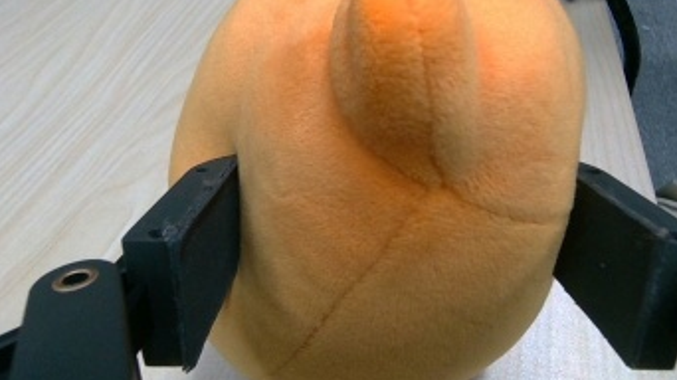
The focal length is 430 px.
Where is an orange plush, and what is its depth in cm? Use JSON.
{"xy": [385, 90], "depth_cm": 6.4}
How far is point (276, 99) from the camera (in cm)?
7.4
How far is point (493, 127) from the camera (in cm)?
6.7
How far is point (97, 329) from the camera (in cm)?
5.2
